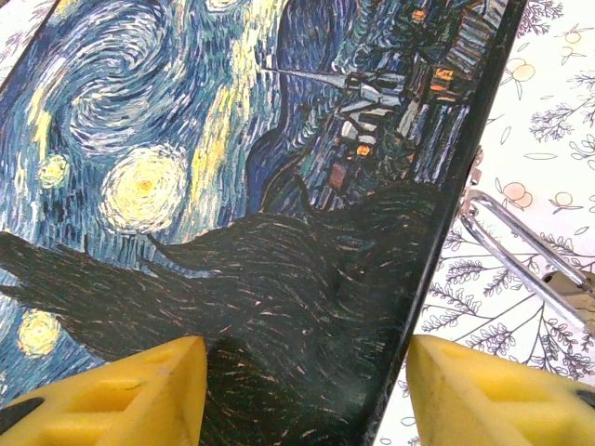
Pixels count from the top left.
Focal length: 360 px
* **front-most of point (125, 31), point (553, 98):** point (125, 31)
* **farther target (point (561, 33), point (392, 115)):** point (561, 33)
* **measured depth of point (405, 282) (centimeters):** 9.0
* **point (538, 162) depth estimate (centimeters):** 17.1
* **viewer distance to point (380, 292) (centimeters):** 9.1
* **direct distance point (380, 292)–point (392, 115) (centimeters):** 4.8
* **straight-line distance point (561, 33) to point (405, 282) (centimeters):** 18.5
